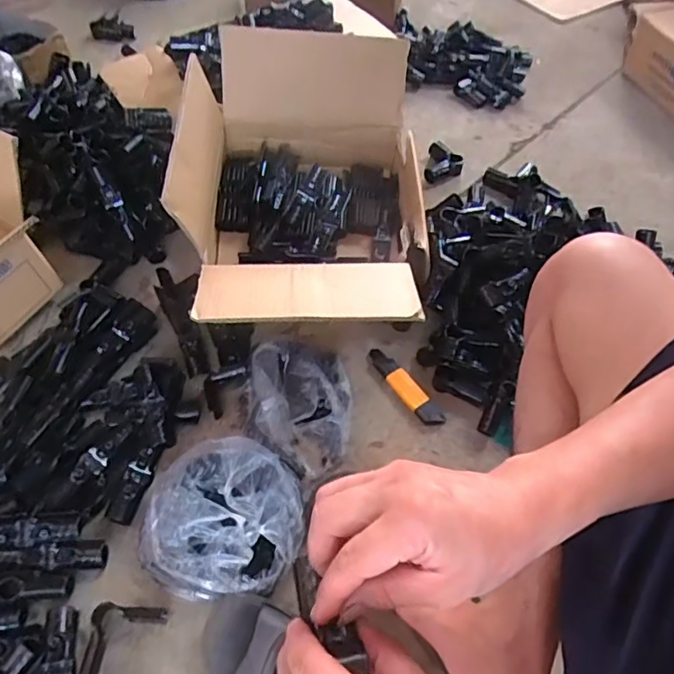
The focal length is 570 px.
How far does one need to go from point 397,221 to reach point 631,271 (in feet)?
1.62

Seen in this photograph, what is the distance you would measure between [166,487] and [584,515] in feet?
1.75

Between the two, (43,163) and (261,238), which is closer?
(261,238)

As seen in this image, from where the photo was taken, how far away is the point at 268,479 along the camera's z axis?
733 millimetres

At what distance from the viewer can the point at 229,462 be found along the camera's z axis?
28.94 inches

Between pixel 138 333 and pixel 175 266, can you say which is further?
pixel 175 266

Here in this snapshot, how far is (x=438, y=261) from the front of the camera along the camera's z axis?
2.885 feet

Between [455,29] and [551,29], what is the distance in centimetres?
30.7

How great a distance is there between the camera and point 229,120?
102.5 centimetres

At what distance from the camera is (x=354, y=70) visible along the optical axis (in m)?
0.98

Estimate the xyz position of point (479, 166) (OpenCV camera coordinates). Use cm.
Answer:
(29.3, -34.8, 116.7)

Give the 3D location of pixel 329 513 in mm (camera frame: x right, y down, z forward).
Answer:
(-4, 102, 330)

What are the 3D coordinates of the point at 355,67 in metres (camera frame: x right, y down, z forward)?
(0.031, -0.464, 0.978)

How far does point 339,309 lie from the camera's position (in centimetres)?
74.3

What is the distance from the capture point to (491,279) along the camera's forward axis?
0.83 metres

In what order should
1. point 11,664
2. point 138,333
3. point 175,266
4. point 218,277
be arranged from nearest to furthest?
point 11,664 → point 218,277 → point 138,333 → point 175,266

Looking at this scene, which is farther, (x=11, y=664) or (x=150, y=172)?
(x=150, y=172)

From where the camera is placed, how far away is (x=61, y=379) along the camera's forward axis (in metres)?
0.86

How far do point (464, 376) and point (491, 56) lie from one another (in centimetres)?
91.6

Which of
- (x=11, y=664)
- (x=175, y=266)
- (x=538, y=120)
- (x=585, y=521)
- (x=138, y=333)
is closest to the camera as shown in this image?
(x=585, y=521)

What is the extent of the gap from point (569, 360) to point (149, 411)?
562 millimetres

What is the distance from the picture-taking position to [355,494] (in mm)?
328

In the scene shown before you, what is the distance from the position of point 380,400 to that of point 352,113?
20.43 inches
